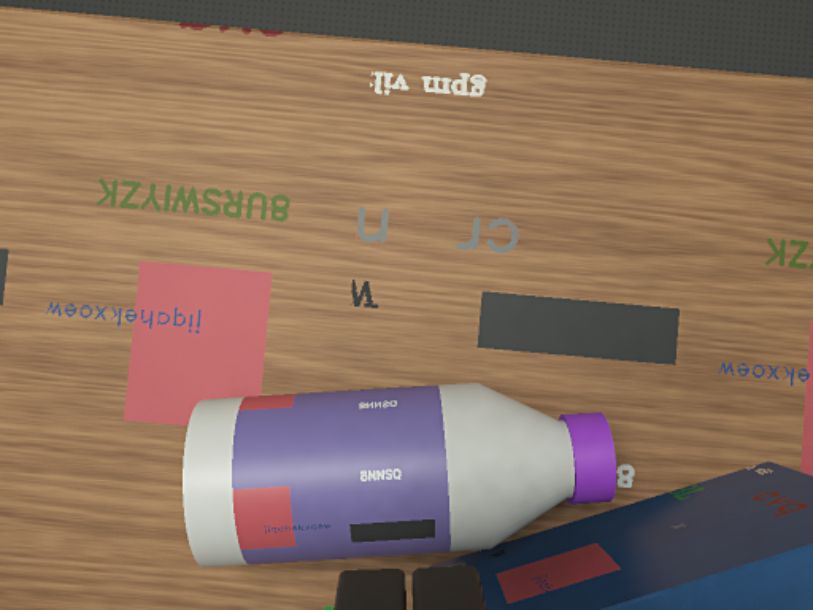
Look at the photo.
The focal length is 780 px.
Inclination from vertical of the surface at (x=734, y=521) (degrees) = 0
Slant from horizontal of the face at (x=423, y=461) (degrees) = 13
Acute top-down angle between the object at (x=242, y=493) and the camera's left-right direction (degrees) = 4
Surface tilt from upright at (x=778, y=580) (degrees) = 90
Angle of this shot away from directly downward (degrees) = 2
